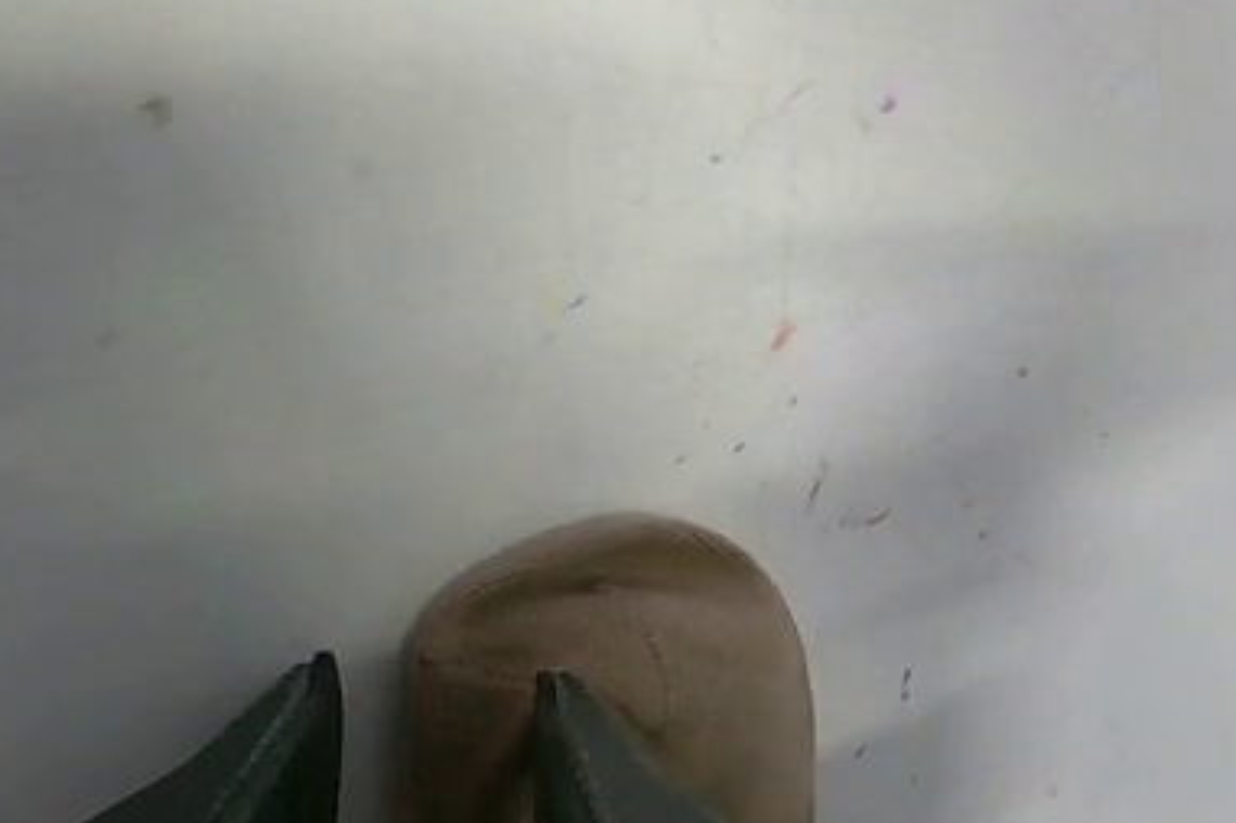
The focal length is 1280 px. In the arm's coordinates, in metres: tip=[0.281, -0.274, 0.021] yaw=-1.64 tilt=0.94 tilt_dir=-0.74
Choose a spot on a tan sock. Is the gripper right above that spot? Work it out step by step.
Tan sock: pixel (648, 606)
Spot straight below the gripper: (375, 670)
Offset right in the picture ≈ 0.040 m
Offset up in the picture ≈ 0.004 m
Picture right, in the arm's axes = (cos(yaw), sin(yaw)) = (cos(-1.64), sin(-1.64)) = (-0.069, -0.998)
Picture up, in the arm's axes = (-sin(yaw), cos(yaw)) = (0.998, -0.069)
Move = offset right × picture right + offset up × picture up = 0.040 × (-0.069, -0.998) + 0.004 × (0.998, -0.069) = (0.001, -0.040) m
Target = tip + move = (0.281, -0.274) + (0.001, -0.040) = (0.282, -0.314) m
Length of the move = √(0.001² + (-0.040)²) = 0.040 m
Lined up (within 0.02 m)? 0.040 ≥ 0.02, so no
